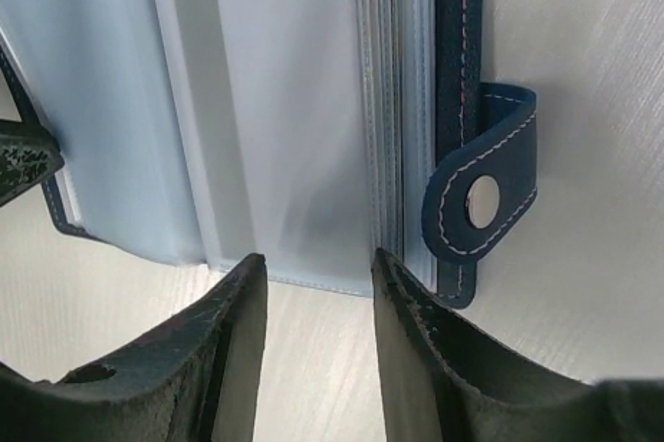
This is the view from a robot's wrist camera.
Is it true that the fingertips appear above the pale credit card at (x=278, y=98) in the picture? No.
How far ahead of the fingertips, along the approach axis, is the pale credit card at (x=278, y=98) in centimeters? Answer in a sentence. Along the gripper's pointing direction, the pale credit card at (x=278, y=98) lies ahead of the fingertips by 2.9 centimeters.
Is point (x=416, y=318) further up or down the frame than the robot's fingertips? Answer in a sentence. Point (x=416, y=318) is further down in the frame.
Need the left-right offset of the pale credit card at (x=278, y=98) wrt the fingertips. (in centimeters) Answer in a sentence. The lateral shift required before the jaws line up with the pale credit card at (x=278, y=98) is 1.0 centimeters to the left.
